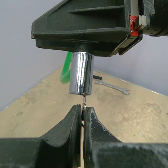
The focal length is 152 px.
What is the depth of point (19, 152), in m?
0.03
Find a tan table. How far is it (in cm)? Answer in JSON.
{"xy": [137, 109], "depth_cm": 61.2}
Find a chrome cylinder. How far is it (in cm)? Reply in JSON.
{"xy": [81, 73], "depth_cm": 13.9}
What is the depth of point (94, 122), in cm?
9.7
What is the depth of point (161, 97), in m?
0.67
